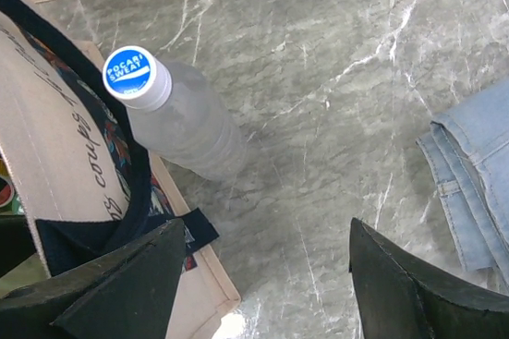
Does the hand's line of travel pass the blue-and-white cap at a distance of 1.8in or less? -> No
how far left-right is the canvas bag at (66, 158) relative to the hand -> Left 4.0in
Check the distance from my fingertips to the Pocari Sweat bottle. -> ~4.4in
